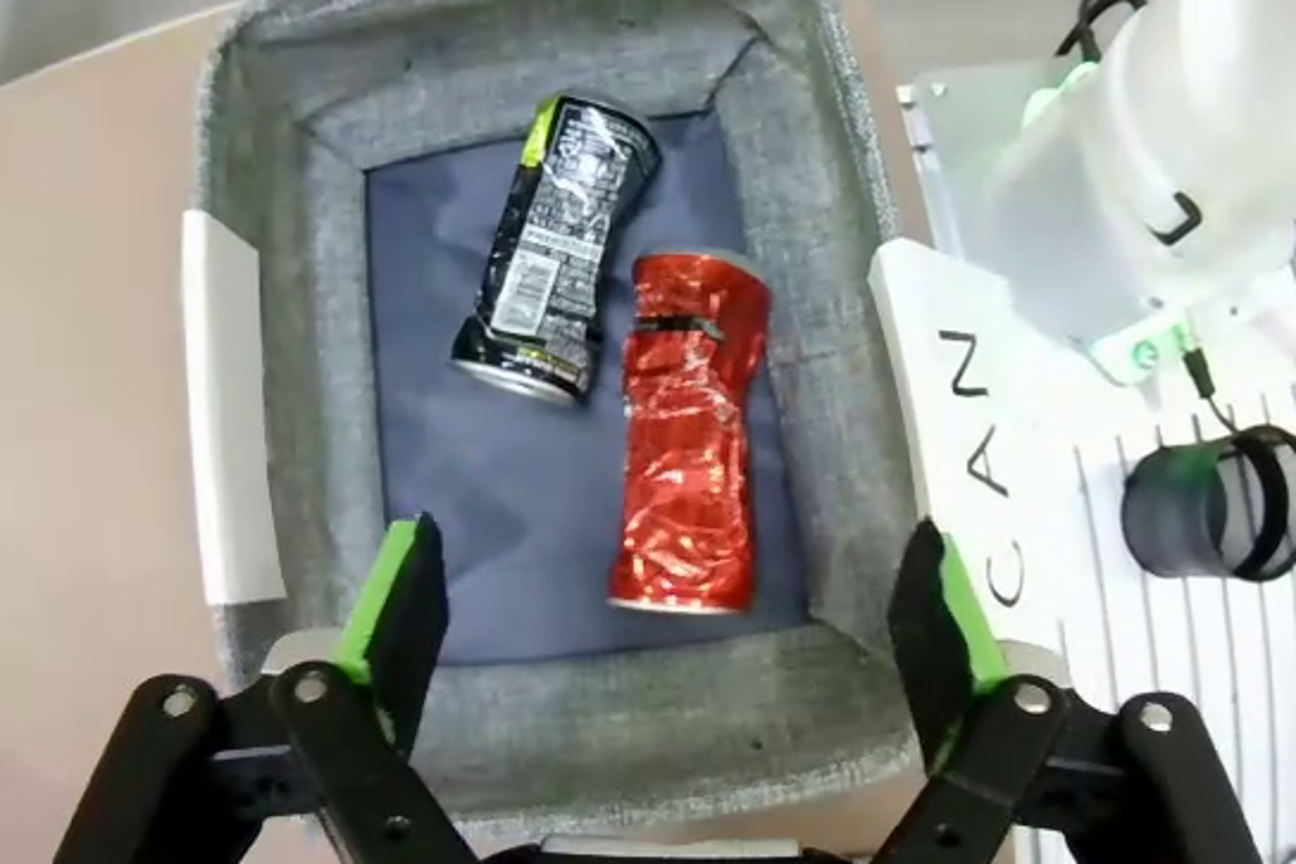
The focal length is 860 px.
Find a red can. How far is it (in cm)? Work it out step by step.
Location: (696, 336)
Opposite edges: (680, 610), (701, 253)
Apparent size = √((701 - 680)² + (610 - 253)²) = 358 px
True size ≈ 12.5 cm
Distance = focal length × true size / apparent size = 860 × 12.5 / 358 = 30.0 cm
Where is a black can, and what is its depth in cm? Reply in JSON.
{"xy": [527, 341], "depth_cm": 31.0}
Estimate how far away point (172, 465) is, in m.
0.344
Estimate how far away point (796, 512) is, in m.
0.309
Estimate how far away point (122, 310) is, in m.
0.363
